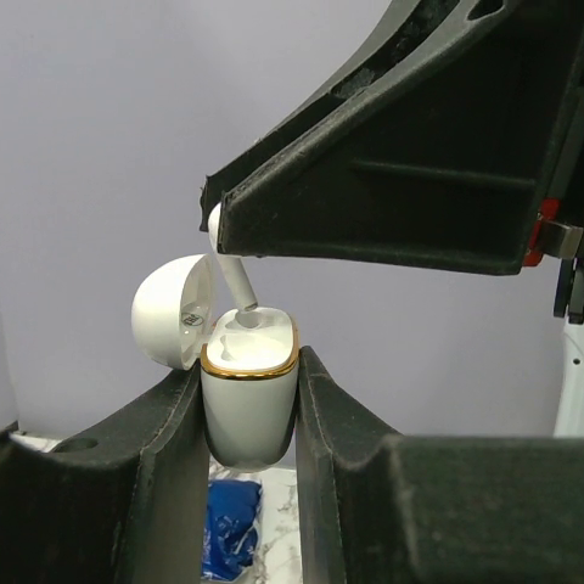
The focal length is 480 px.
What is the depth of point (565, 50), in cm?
11.0
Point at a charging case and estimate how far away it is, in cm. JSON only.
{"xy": [248, 361], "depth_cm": 10.4}
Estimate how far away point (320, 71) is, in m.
0.607
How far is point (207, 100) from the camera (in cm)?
64.7
